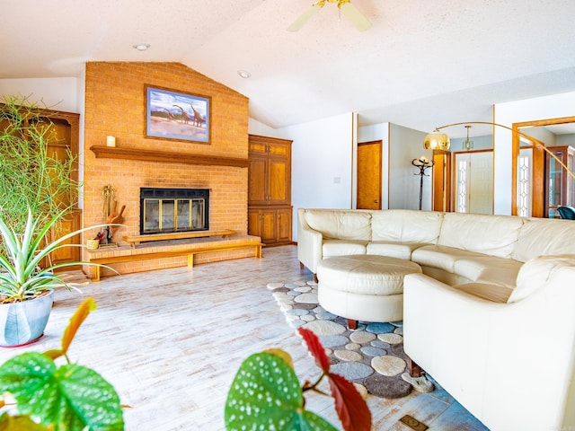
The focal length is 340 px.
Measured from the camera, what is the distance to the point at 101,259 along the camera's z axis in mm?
4113

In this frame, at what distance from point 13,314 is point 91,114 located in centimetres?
301

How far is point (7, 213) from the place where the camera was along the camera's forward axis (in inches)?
103

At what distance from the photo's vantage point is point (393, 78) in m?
4.45

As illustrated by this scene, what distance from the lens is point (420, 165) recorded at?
6859 millimetres

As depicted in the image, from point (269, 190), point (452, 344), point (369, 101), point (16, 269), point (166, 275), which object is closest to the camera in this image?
point (452, 344)

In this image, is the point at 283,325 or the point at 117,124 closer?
the point at 283,325

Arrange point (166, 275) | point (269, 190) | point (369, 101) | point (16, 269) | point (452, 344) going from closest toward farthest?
point (452, 344), point (16, 269), point (166, 275), point (369, 101), point (269, 190)

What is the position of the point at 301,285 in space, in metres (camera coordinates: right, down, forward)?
(0.16, 0.83, 3.92)

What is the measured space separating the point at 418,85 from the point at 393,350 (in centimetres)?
359

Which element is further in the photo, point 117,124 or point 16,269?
point 117,124

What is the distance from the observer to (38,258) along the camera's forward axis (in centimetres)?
231

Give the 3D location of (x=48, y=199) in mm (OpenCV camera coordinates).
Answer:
(-1841, -121, 2586)

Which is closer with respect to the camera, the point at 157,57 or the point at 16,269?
the point at 16,269

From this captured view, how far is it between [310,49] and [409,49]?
118cm

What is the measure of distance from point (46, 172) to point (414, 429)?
3.04 meters

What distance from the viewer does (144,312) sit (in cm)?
302

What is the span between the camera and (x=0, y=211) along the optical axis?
2.42m

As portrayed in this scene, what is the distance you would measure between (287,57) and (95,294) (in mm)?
3688

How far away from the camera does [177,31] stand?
3949mm

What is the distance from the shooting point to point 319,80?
4926 millimetres

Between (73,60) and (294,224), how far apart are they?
179 inches

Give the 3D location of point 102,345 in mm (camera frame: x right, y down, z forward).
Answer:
(-1310, 921, 2377)
